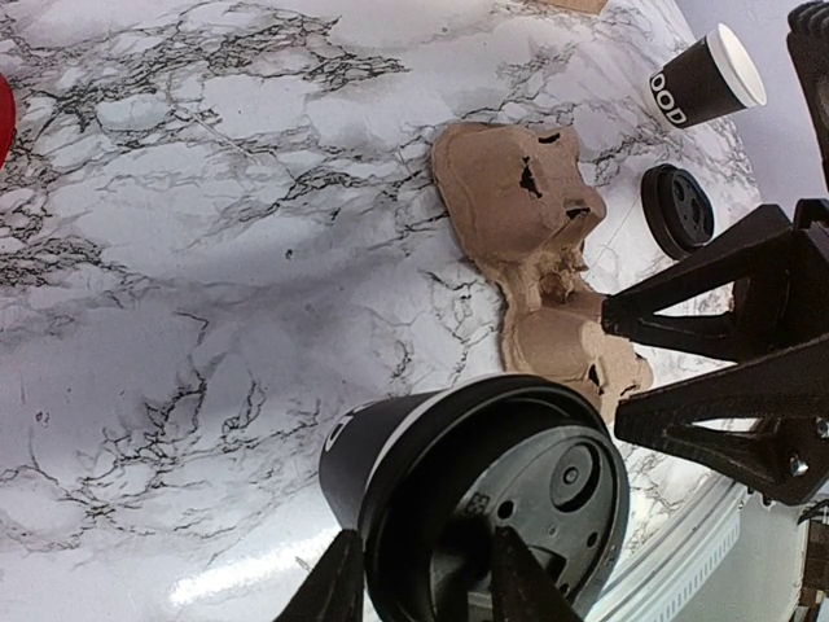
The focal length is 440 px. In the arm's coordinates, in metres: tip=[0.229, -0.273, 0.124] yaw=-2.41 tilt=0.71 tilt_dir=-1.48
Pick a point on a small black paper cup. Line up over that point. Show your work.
Small black paper cup: pixel (713, 80)
Going straight down, the gripper lands at: (426, 547)
Gap right in the picture ≈ 0.311 m
Gap up in the picture ≈ 0.282 m
Picture right, in the arm's axes = (cos(yaw), sin(yaw)) = (cos(-2.41), sin(-2.41)) = (-0.744, -0.668)
Picture up, in the arm's axes = (-sin(yaw), cos(yaw)) = (0.668, -0.744)
Move = gap right × picture right + gap up × picture up = 0.311 × (-0.744, -0.668) + 0.282 × (0.668, -0.744) = (-0.043, -0.418) m
Goal = tip + move = (0.229, -0.273) + (-0.043, -0.418) = (0.186, -0.691) m
Length of the move = √((-0.043)² + (-0.418)²) = 0.420 m
Lined up before the move (within 0.02 m)? 0.420 ≥ 0.02, so no
